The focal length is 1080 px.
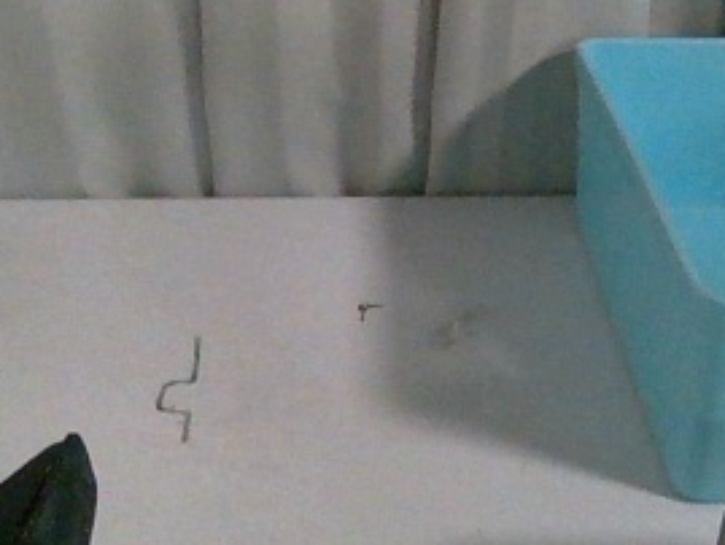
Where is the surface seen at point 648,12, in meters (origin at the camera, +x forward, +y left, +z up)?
(0.553, -0.150, 0.136)

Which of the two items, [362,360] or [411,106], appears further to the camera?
[411,106]

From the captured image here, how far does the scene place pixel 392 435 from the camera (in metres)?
0.455

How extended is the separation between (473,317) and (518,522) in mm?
130

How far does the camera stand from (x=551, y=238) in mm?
582

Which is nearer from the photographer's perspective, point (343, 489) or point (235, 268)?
point (343, 489)

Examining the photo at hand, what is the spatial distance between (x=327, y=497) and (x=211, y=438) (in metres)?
0.060

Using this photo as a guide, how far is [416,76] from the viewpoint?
576 millimetres

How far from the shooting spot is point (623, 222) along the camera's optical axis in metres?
0.469

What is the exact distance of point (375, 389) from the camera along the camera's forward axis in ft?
1.575

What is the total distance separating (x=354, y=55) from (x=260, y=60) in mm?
49

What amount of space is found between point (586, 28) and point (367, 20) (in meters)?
0.114

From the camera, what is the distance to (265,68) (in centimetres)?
56.4

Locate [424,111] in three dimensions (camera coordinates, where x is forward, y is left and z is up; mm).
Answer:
(591, -35, 89)

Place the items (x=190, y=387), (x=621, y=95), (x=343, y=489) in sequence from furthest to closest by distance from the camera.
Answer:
(x=621, y=95), (x=190, y=387), (x=343, y=489)

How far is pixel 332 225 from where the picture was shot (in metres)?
0.596

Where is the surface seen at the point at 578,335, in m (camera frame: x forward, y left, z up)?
(0.508, -0.102, -0.030)

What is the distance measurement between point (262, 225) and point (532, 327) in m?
0.168

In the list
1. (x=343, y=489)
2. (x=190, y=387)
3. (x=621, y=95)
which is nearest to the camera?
(x=343, y=489)

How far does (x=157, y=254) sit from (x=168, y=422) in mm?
131

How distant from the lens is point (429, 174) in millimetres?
610

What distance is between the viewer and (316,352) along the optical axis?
0.503 meters
